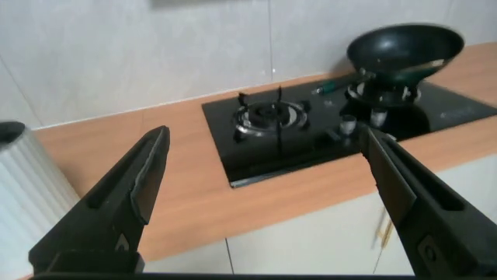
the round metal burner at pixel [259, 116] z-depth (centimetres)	73.1
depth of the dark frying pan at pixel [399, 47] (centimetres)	75.8
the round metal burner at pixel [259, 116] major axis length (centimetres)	20.4
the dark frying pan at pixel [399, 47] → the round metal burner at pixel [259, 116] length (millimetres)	471
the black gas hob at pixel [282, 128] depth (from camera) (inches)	26.9
